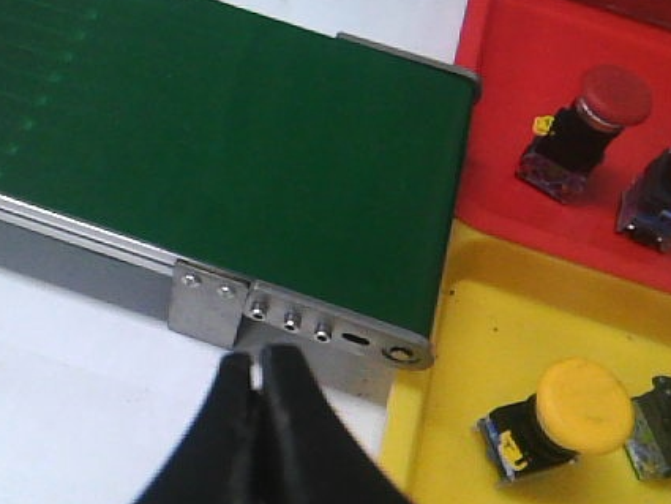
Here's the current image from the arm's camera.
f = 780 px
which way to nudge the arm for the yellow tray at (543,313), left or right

It's right for the yellow tray at (543,313).

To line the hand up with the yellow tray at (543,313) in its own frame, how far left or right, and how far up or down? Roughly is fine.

The gripper should go 15 cm right and 13 cm down.

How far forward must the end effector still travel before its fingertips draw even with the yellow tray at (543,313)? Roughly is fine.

26 cm.

